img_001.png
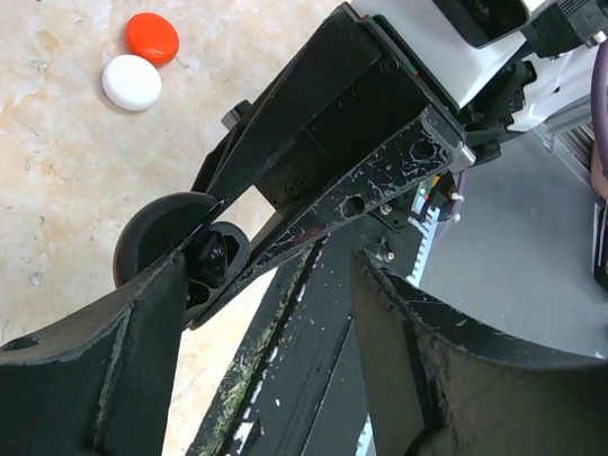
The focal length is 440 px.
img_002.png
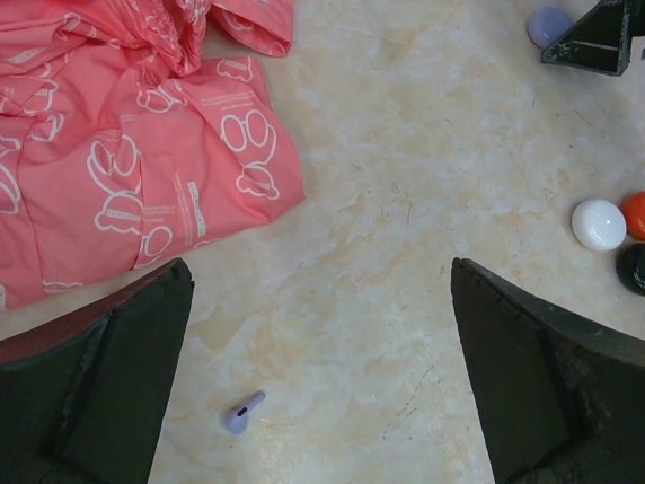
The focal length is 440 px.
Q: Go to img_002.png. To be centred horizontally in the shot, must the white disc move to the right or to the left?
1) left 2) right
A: 1
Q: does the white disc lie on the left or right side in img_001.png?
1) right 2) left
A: 2
